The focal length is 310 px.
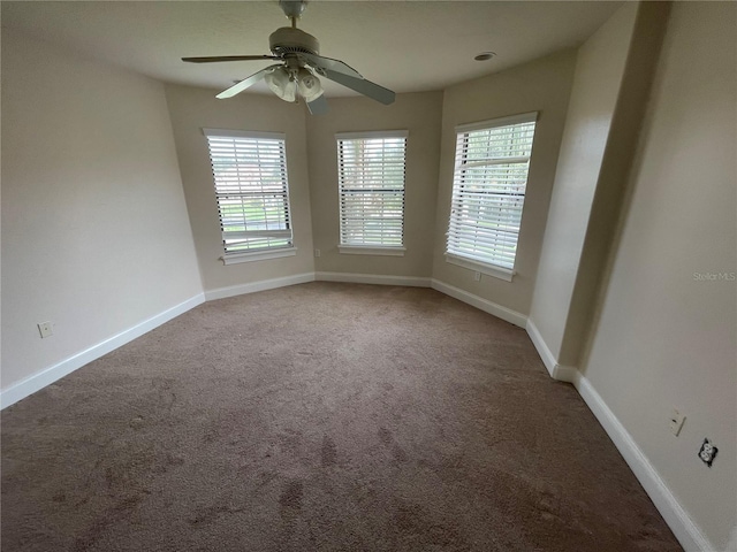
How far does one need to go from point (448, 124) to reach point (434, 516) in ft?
11.7

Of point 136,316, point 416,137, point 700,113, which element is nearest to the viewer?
point 700,113

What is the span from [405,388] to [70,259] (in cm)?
280

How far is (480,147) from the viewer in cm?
321

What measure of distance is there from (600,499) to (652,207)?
1507 millimetres

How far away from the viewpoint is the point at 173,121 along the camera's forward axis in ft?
10.7

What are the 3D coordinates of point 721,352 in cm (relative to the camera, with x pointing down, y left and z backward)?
(30, -139, -121)

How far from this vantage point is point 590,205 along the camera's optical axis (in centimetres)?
199

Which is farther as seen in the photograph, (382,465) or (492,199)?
(492,199)

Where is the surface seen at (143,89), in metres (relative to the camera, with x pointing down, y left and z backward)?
(-1.77, 2.13, -2.91)

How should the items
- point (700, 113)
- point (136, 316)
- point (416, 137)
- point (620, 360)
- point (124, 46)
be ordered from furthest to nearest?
point (416, 137)
point (136, 316)
point (124, 46)
point (620, 360)
point (700, 113)

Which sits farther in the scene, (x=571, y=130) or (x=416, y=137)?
(x=416, y=137)

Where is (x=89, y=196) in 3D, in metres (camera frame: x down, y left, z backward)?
(-0.66, 2.29, -2.52)

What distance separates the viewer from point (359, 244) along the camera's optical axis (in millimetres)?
4324

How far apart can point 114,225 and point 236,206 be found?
4.26ft

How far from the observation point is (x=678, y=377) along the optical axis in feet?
4.62

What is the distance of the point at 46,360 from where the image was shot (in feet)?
7.60

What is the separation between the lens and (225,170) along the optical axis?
362cm

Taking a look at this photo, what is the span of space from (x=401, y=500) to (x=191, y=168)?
3699mm

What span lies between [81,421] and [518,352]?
325 centimetres

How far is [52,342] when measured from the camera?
7.70 feet

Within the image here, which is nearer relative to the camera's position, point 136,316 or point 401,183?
point 136,316

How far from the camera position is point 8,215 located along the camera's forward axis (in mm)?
2033
